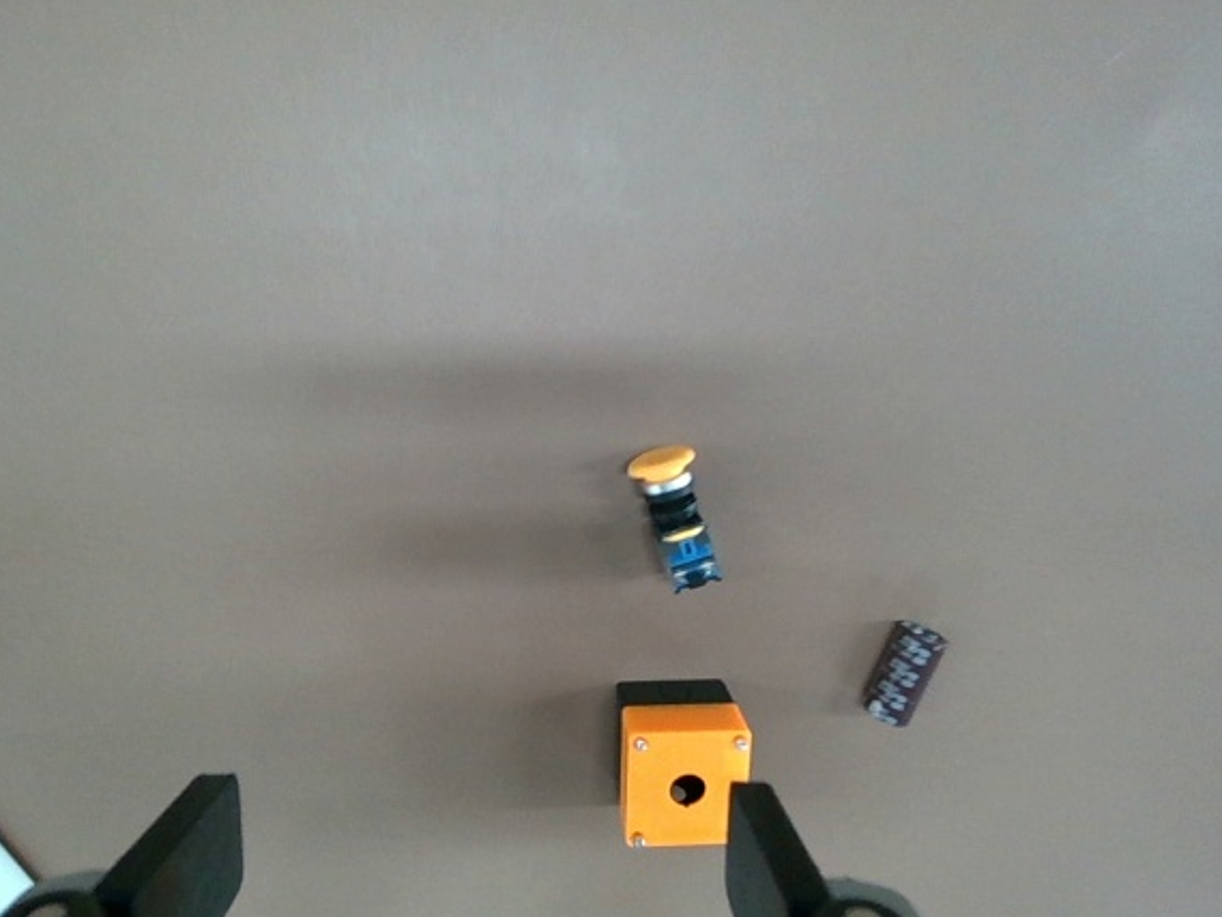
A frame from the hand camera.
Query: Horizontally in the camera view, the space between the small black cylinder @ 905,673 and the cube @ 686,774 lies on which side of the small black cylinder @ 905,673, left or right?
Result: left
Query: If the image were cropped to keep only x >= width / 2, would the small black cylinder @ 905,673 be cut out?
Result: no
